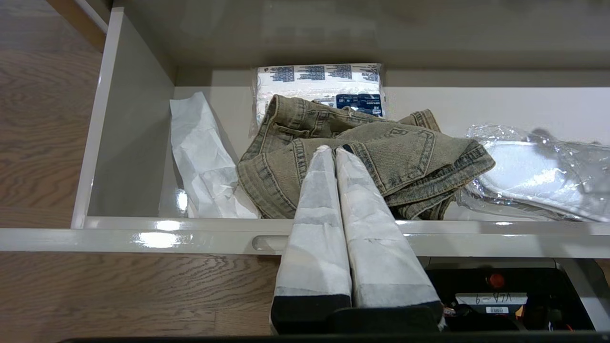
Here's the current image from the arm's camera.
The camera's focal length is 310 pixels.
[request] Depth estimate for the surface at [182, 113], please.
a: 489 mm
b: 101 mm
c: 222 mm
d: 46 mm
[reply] a
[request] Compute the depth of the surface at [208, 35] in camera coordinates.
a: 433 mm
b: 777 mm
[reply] a
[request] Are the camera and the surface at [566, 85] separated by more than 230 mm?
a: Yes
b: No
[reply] a
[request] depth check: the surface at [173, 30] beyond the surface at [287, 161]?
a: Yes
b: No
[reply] a
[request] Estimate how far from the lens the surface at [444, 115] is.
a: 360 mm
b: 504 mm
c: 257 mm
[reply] b
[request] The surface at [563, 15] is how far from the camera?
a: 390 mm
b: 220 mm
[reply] a
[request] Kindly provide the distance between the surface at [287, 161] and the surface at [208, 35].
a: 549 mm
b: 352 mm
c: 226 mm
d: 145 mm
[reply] c
